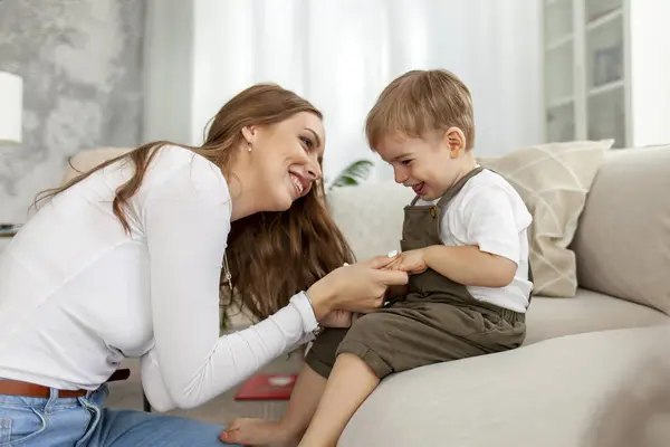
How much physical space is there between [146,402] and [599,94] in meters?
2.59

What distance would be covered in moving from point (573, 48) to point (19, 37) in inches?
126

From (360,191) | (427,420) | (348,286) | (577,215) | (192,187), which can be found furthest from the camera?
(360,191)

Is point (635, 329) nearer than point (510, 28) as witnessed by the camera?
Yes

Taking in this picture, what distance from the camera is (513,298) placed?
1308 millimetres

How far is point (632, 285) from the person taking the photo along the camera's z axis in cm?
174

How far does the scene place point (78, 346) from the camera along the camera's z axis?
1063 mm

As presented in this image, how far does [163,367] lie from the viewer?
1.04m

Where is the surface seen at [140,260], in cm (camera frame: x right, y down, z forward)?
(-33, 6, 108)

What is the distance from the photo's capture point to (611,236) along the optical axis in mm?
1790

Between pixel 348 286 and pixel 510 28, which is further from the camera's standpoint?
pixel 510 28

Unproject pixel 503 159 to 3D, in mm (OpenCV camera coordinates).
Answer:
(562, -215, 2111)

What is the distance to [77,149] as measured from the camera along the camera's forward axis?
3988mm

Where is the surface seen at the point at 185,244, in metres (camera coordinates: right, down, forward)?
(-0.24, 0.03, 1.01)

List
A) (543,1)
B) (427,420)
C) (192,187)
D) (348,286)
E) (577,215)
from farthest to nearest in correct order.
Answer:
(543,1) > (577,215) > (348,286) > (192,187) > (427,420)

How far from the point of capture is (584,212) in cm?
192

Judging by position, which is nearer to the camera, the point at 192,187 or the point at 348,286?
the point at 192,187

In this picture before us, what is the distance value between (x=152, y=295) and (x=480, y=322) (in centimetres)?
61

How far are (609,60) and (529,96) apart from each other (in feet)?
1.90

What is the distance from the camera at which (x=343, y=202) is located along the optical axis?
99.0 inches

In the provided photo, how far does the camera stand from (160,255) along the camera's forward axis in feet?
3.29

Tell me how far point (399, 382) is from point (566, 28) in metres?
3.02

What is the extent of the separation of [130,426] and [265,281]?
0.44m
